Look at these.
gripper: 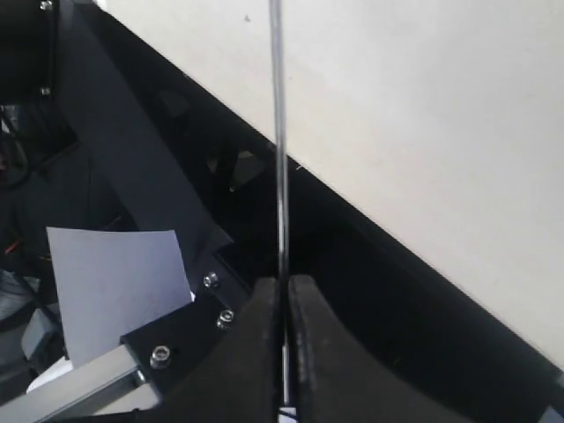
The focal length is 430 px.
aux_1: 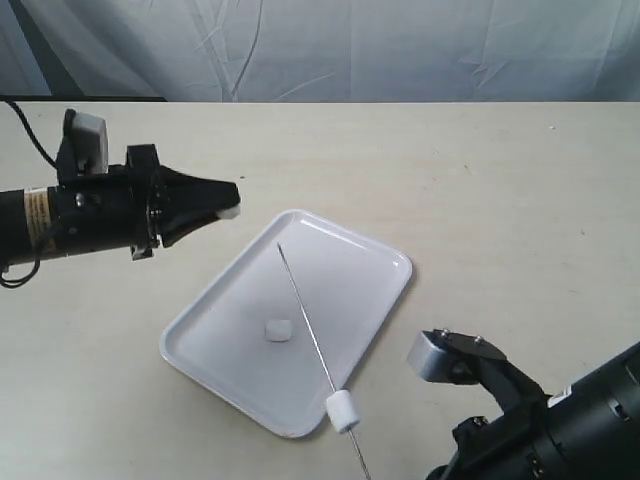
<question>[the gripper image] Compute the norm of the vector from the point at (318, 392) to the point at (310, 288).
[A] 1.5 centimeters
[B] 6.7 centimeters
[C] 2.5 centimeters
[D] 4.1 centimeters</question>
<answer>D</answer>
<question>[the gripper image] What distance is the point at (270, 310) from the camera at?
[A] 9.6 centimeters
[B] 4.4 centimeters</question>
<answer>A</answer>
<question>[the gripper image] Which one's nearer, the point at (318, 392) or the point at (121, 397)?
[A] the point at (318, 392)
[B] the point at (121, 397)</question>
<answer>A</answer>
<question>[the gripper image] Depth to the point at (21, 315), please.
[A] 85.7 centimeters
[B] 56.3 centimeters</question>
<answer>A</answer>
